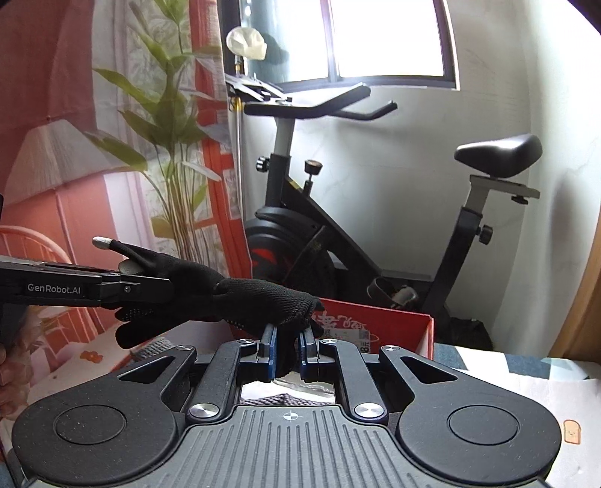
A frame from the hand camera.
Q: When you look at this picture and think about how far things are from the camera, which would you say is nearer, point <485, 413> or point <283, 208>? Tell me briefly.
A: Closer: point <485, 413>
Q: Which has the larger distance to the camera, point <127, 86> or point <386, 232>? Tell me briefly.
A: That would be point <386, 232>.
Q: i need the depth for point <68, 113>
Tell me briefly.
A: About 35.1 cm from the camera.
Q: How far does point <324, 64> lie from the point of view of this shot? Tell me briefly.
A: I'd say 105.4 cm.
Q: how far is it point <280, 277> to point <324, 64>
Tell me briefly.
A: The distance is about 99.1 cm.
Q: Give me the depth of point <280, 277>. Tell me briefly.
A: Somewhere near 102.3 cm.
